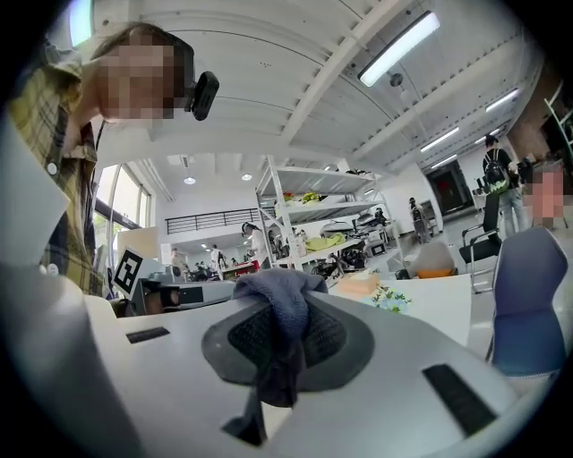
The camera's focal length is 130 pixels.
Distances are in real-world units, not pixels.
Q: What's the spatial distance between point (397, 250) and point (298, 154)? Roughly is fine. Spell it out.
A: Two hundred thirty-five centimetres.
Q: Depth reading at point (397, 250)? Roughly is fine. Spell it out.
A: One hundred eighty-seven centimetres.
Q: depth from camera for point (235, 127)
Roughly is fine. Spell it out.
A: One hundred sixty-four centimetres.
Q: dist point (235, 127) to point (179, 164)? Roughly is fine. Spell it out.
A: Five hundred six centimetres.
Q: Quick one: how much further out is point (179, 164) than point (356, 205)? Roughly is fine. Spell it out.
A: Two hundred ninety-four centimetres.
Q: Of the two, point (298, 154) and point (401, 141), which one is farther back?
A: Point (401, 141).
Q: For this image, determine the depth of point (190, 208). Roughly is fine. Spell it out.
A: Six hundred six centimetres.
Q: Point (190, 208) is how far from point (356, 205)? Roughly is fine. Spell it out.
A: Seven hundred fifty-three centimetres.
